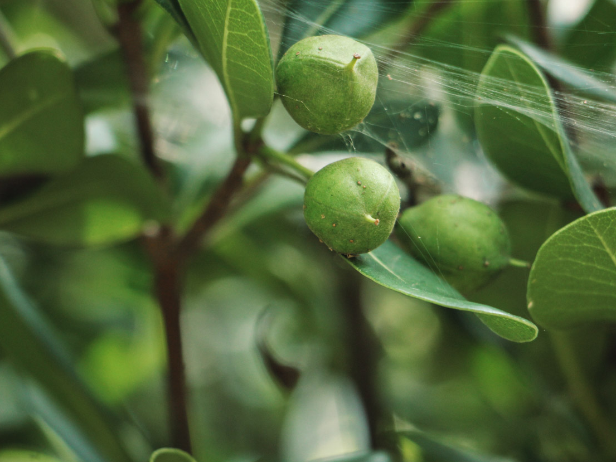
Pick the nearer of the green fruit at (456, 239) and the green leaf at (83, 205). The green fruit.
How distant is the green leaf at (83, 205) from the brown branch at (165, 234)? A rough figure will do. About 2cm.
